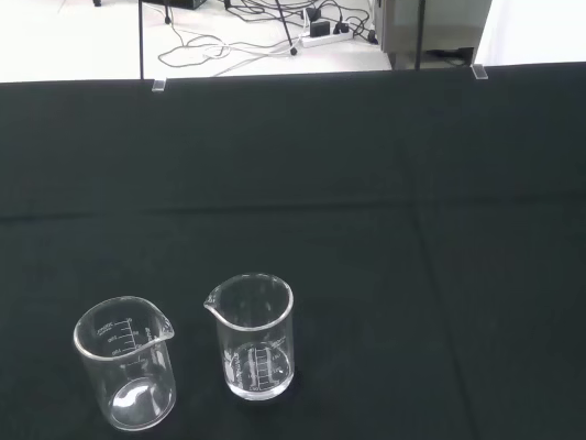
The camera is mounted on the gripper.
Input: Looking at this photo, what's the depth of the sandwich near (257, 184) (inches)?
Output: not in frame
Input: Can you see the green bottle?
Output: no
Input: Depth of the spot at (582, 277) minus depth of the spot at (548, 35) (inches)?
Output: about -36.2 inches
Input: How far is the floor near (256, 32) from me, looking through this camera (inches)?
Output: about 104.7 inches
